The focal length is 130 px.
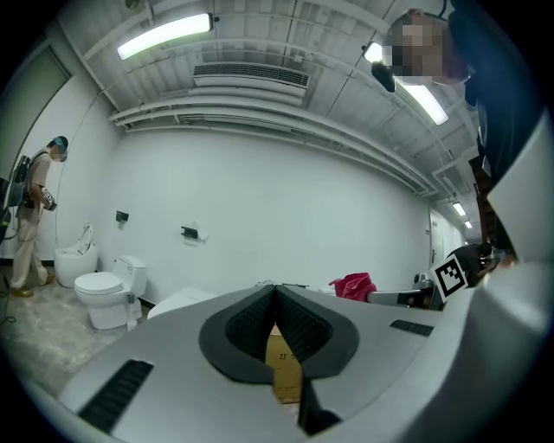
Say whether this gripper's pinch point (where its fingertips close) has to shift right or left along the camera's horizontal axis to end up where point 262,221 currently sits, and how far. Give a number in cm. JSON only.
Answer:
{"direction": "left", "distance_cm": 14.9}

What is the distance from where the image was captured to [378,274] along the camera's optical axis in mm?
1508

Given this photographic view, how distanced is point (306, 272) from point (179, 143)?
2.347 meters

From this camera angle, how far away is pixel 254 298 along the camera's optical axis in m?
0.083

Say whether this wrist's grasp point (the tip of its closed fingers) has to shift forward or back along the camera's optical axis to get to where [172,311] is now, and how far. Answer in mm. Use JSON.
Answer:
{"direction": "back", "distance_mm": 56}

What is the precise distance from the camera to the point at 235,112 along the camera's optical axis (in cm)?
124.6

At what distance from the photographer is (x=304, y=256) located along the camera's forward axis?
139.4 cm

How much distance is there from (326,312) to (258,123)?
6.440 feet

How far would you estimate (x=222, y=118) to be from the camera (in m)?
1.402

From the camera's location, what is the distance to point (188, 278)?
1167 millimetres

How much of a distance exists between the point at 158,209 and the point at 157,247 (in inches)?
17.40

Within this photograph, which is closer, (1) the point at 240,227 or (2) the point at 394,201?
(1) the point at 240,227

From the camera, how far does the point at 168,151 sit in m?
1.359

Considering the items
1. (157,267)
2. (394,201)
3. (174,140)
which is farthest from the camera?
(394,201)

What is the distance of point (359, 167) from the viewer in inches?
69.69

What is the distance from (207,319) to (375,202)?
7.517 ft

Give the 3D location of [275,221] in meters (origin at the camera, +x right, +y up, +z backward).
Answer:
(-0.001, -0.004, -1.414)

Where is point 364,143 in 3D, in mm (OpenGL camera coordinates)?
(1202, 1062, -1411)

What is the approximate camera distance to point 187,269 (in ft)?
3.877

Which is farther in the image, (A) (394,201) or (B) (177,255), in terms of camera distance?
(A) (394,201)

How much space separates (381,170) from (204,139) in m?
2.660

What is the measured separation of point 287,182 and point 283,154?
419mm

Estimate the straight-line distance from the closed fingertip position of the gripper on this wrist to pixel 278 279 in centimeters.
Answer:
132.5

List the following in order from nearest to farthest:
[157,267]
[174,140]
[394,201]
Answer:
[157,267] < [174,140] < [394,201]

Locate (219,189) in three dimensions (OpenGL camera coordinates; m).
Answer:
(-0.632, 0.356, -1.380)

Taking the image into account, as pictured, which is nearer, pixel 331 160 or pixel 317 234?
pixel 317 234

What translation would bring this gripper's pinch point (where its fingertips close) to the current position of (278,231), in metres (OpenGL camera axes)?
(0.019, -0.054, -1.291)
